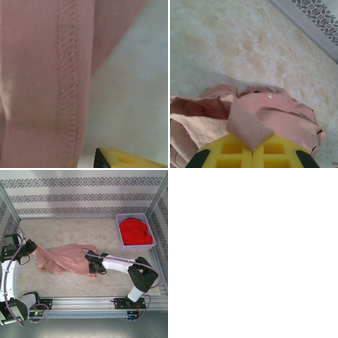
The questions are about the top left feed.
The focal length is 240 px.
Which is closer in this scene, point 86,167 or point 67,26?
point 67,26

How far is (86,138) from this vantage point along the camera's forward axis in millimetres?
108

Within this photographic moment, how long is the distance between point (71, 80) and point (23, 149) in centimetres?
3.1

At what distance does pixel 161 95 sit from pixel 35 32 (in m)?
0.059

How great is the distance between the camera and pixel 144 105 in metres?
0.107

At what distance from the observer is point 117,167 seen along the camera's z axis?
7.8 cm

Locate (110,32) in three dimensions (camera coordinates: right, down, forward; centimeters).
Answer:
(1.0, -2.1, 9.6)

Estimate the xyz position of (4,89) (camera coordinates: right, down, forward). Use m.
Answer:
(-0.029, 0.002, 0.085)

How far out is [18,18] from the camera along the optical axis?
8.4 cm

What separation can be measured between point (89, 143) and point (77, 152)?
20 millimetres

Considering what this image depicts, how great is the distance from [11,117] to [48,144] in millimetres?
17

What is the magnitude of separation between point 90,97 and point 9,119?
35mm

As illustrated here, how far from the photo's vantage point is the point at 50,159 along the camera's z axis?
3.42 inches

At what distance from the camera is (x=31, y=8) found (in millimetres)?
84

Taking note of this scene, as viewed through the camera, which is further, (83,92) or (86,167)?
(86,167)

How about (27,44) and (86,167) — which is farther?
(86,167)

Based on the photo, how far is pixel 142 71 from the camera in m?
0.102

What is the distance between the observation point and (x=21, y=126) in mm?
88

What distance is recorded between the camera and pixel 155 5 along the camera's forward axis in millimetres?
95

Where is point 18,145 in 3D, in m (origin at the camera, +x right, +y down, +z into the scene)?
(-0.024, 0.023, 0.086)
